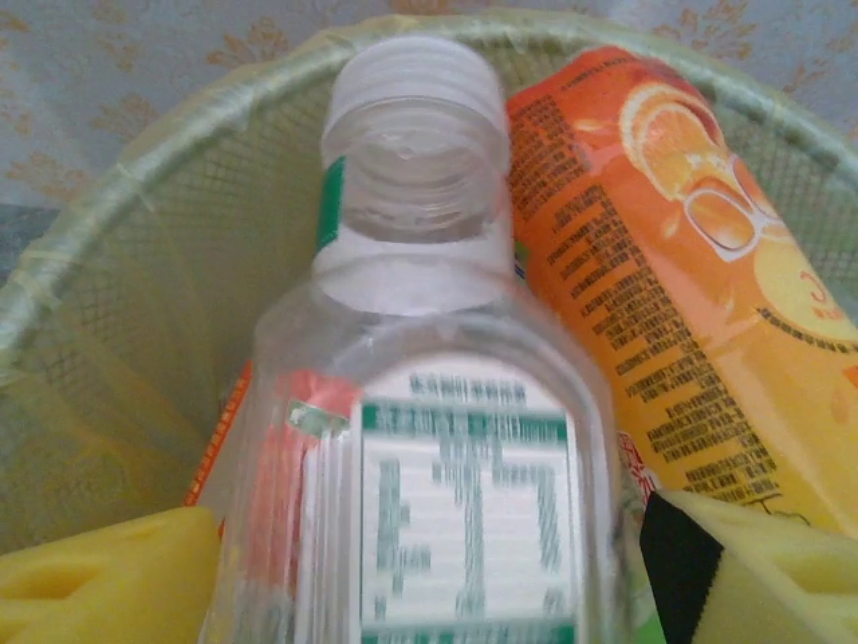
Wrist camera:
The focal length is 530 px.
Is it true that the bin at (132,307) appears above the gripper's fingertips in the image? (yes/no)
Yes.
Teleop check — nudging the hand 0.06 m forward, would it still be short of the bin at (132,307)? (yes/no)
No.
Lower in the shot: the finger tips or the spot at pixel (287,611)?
The spot at pixel (287,611).
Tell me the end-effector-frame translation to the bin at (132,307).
0.063 m to the left; 0.027 m up; 0.031 m forward.
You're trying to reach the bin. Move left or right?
Left.
